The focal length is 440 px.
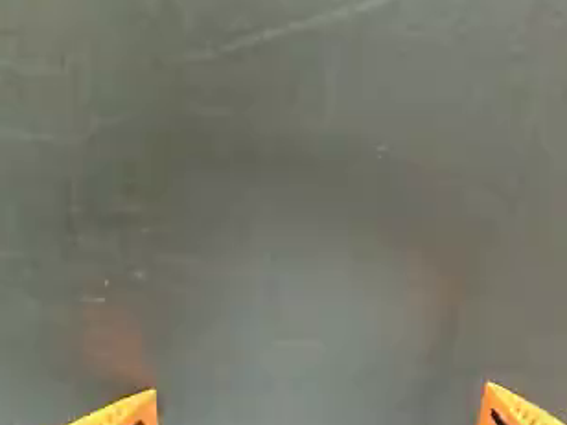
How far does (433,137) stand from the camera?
6.26 inches

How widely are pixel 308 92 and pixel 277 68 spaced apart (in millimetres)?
13

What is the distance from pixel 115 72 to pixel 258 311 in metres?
0.092

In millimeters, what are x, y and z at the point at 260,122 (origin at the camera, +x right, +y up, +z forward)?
(-7, 29, 156)

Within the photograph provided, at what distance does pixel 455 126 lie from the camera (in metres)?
0.161

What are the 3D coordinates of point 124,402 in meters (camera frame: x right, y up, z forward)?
(-0.060, -0.071, 0.157)

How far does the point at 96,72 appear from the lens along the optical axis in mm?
140

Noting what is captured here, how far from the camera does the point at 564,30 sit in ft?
0.521

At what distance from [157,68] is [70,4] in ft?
0.084

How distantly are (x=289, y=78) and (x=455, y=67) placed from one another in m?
0.056

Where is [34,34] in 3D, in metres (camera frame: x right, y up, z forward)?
(-0.068, 0.047, 0.134)

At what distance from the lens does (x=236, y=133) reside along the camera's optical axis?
0.516 feet

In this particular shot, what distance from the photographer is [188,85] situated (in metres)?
0.147

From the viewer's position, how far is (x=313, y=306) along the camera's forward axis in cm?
16.7

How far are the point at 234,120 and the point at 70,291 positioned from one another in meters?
0.086

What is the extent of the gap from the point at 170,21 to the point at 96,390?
0.461 ft

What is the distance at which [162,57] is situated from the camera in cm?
14.1

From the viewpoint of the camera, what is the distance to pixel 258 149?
0.529ft
